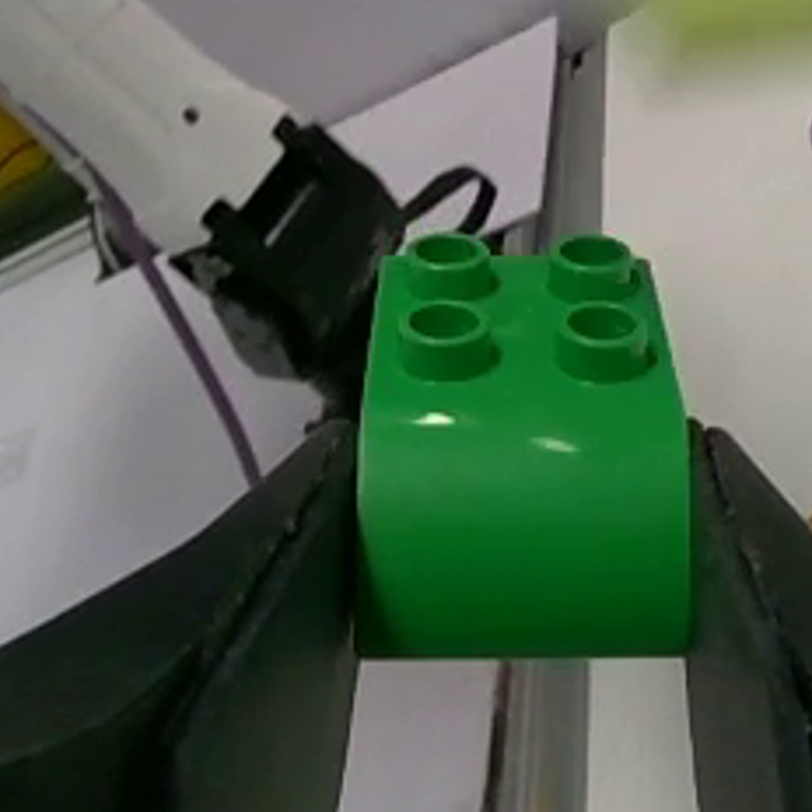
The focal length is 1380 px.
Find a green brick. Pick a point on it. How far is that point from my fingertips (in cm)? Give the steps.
Where the fingertips would meet: pixel (531, 456), depth ≈ 14.9 cm
Green brick: pixel (523, 460), depth ≈ 13.0 cm
Forward = object depth - fingertip depth = 13.0 - 14.9 = -1.9 cm
Right of the fingertips ≈ 0.0 cm
Down from the fingertips ≈ -0.2 cm
Straight-line distance = √(forward² + right² + down²) = √((-1.9)² + 0.0² + (-0.2)²) = 1.9 cm
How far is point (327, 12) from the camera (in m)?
0.859
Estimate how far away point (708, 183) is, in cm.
65.6
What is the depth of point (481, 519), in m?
0.128
